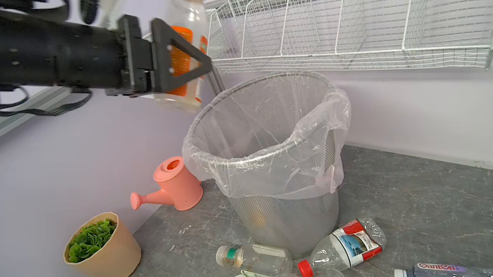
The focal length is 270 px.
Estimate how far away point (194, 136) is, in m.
0.487
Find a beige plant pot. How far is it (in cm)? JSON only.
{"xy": [104, 247], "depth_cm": 59.6}
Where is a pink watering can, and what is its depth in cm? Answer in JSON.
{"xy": [175, 187], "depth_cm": 73.3}
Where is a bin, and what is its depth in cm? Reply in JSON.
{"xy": [269, 160], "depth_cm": 37.3}
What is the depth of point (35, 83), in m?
0.237
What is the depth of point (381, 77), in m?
0.620
